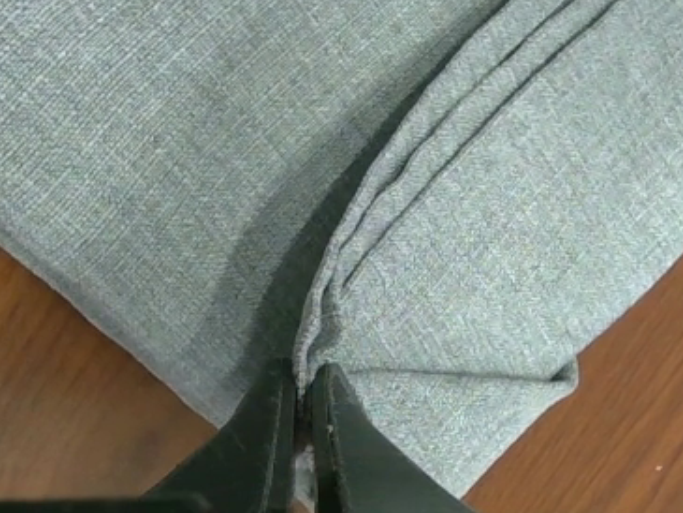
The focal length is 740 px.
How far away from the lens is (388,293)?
174 mm

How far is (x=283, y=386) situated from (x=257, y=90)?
0.069m

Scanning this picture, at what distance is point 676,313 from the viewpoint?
24.1 cm

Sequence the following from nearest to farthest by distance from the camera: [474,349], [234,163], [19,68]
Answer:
[19,68], [234,163], [474,349]

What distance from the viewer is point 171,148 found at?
156 millimetres

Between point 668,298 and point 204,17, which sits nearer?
point 204,17

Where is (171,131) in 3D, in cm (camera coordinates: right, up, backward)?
(-3.6, 2.6, -15.5)

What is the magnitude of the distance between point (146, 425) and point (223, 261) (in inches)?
1.81

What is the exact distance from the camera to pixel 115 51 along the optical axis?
0.146 meters

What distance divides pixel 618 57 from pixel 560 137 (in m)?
0.025

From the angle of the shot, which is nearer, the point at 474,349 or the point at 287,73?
the point at 287,73

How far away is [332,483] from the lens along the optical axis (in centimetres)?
8.5

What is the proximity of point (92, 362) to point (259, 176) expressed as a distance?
57 mm

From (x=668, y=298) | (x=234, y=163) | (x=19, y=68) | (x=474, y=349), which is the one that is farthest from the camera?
(x=668, y=298)

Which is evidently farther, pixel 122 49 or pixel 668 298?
pixel 668 298

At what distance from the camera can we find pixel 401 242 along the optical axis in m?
0.174

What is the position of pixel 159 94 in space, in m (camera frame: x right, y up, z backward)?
(-0.038, 0.033, -0.152)

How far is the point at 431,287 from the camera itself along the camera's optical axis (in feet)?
0.582

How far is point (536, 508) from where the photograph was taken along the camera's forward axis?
23.8 cm

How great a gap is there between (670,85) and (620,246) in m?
0.043

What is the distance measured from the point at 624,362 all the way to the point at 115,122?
0.569ft

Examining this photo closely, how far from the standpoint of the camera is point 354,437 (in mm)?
101

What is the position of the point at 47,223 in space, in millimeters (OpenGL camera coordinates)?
(-59, 7, -147)
